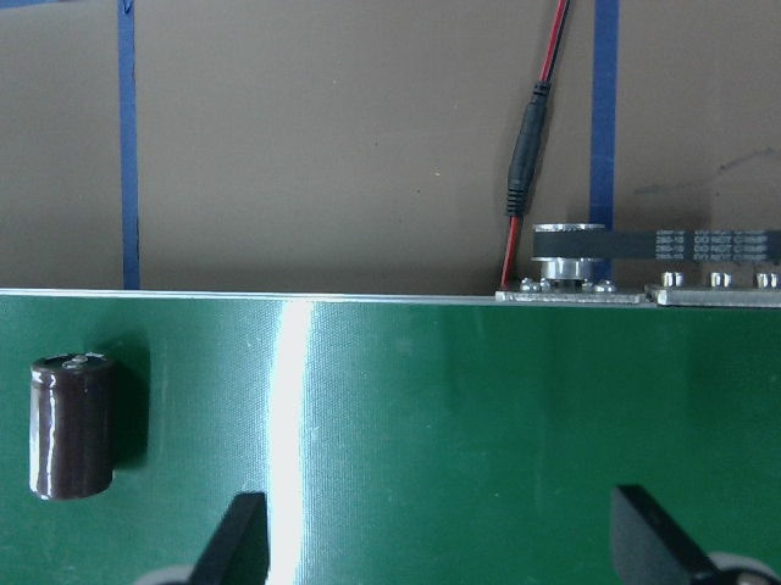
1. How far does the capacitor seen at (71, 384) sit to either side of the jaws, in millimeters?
For the capacitor seen at (71, 384): 141mm left.
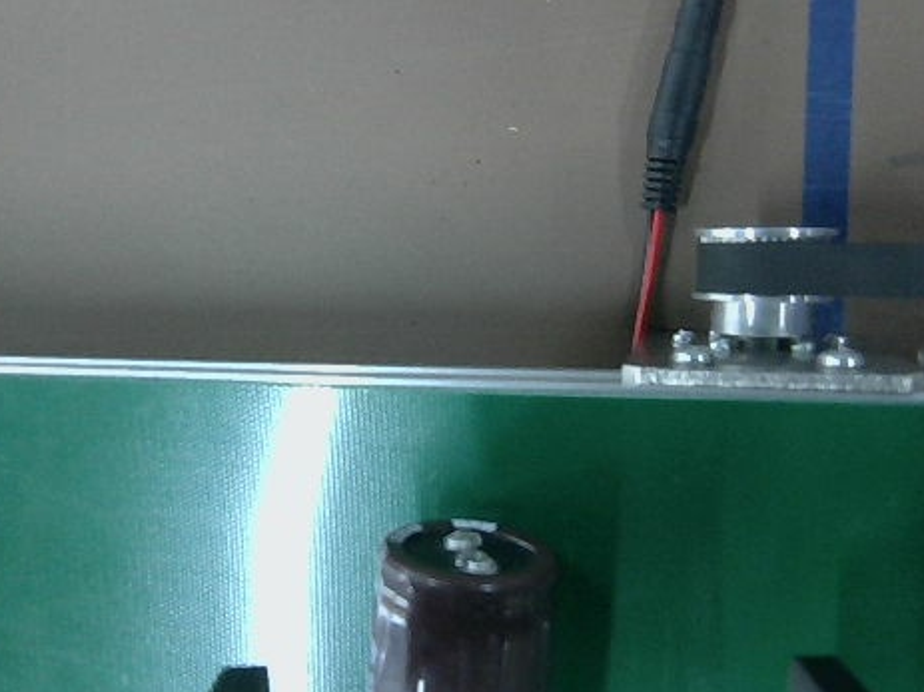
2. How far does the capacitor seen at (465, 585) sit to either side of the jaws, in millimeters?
For the capacitor seen at (465, 585): 10mm left.
